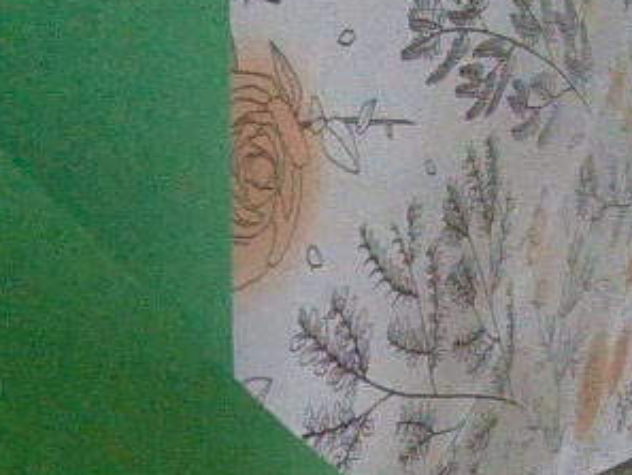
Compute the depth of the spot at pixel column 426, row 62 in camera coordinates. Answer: It's about 13.9 cm away.
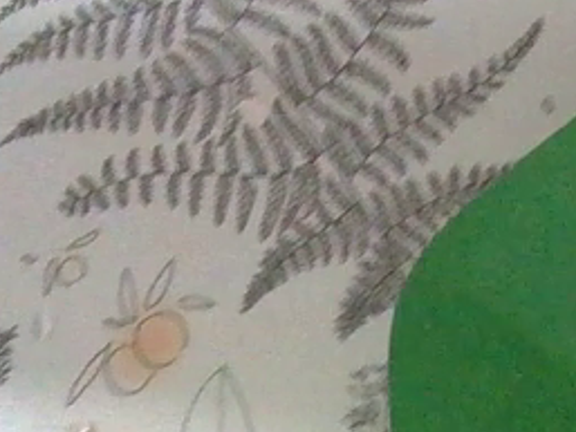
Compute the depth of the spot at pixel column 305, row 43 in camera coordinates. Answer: It's about 18.3 cm away.
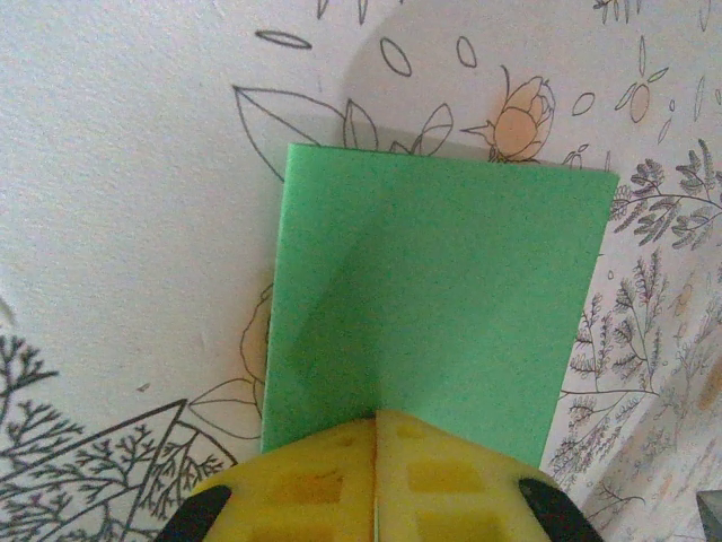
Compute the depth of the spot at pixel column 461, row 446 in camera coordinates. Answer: It's about 7.4 cm away.
